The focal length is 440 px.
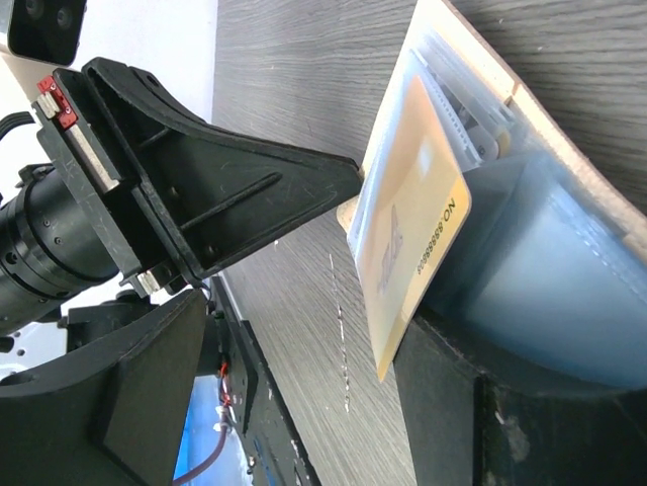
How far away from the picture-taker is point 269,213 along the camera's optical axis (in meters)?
0.19

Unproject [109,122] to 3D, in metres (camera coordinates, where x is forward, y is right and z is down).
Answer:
(0.174, -0.087, -0.049)

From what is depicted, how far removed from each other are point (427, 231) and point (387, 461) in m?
0.12

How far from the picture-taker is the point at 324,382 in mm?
239

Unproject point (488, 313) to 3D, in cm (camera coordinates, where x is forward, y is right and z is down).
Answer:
(11.3, 4.2, 1.8)

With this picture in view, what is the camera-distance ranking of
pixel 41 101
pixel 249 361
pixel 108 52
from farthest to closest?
pixel 108 52 → pixel 249 361 → pixel 41 101

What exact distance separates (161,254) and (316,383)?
119 millimetres

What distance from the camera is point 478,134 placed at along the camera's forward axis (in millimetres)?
114

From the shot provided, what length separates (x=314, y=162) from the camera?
0.18m

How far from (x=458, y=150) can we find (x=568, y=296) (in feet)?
0.13

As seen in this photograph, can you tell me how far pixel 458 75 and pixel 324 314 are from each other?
14.8 centimetres

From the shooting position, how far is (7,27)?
172 millimetres

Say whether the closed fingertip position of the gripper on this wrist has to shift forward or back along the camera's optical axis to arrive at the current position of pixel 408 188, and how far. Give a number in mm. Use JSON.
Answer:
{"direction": "back", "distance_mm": 27}

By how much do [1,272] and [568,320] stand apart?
0.22 meters

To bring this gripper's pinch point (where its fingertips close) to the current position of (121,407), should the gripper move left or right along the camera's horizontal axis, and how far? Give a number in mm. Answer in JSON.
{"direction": "left", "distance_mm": 28}

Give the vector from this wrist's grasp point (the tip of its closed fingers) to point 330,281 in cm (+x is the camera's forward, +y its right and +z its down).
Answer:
(8.4, 1.4, 0.1)

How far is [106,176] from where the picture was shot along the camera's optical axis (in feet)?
0.56

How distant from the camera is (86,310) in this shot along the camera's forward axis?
1.236 feet

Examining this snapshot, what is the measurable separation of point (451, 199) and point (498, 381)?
41mm

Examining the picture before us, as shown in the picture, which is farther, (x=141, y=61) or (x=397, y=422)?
(x=141, y=61)

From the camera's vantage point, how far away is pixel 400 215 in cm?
12.5

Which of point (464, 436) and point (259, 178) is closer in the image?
point (464, 436)

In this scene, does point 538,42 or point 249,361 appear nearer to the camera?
point 538,42

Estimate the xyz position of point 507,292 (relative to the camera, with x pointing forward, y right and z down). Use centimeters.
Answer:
(10.8, 4.5, 1.2)

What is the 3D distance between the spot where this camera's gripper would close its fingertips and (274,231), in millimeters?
48

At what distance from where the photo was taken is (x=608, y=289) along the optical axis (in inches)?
3.39

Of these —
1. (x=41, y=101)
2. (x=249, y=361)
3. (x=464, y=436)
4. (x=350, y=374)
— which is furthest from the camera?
(x=249, y=361)
